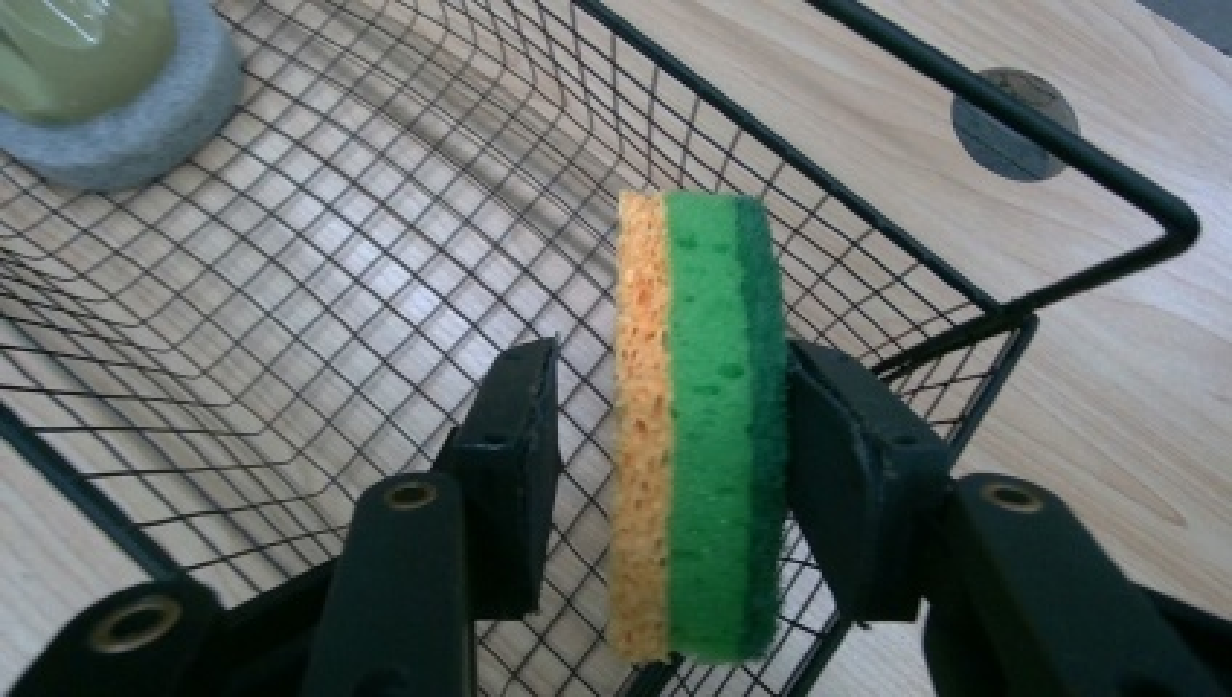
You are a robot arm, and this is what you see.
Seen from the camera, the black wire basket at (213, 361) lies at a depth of 19.5cm.
